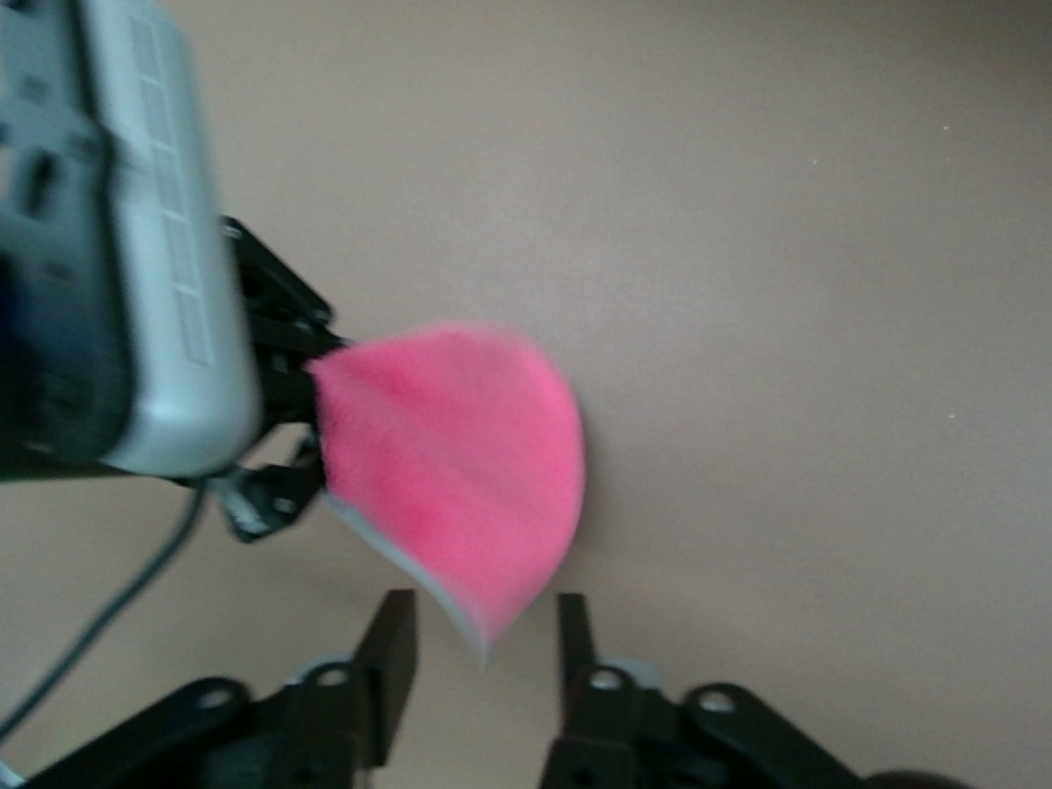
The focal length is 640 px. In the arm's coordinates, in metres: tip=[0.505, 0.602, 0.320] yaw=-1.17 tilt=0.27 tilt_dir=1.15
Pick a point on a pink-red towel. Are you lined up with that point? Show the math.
Pink-red towel: at (469, 525)
Where the gripper would land: (594, 508)
Gap right in the image ≈ -0.047 m
Gap up in the image ≈ 0.009 m (measured parallel to the ground, though from here the point appears below the landing spot)
Image right, in the arm's axes = (cos(yaw), sin(yaw)) = (cos(-1.17), sin(-1.17)) = (0.390, -0.921)
Image up, in the arm's axes = (-sin(yaw), cos(yaw)) = (0.921, 0.390)
Move = gap right × image right + gap up × image up = -0.047 × (0.390, -0.921) + 0.009 × (0.921, 0.390) = (-0.010, 0.047) m
New position = tip + move = (0.505, 0.602) + (-0.010, 0.047) = (0.495, 0.649) m
Distance to move = √((-0.010)² + 0.047²) = 0.048 m
Lined up (within 0.02 m)? 0.048 ≥ 0.02, so no
